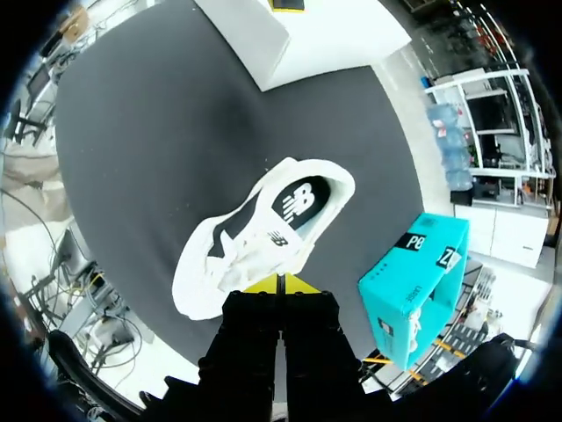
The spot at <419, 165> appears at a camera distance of 398 mm.
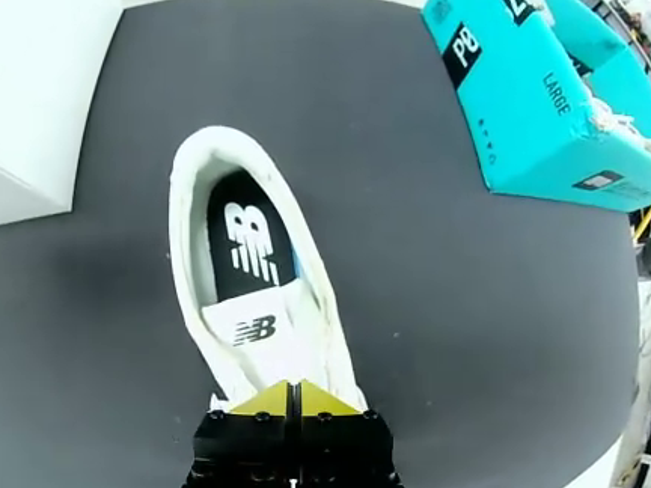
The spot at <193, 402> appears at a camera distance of 213 mm.
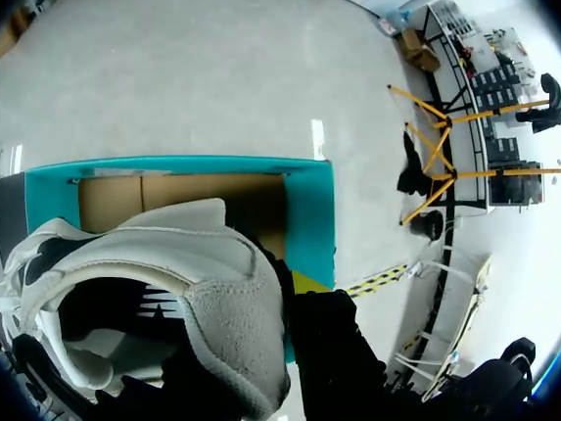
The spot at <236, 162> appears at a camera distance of 210 mm.
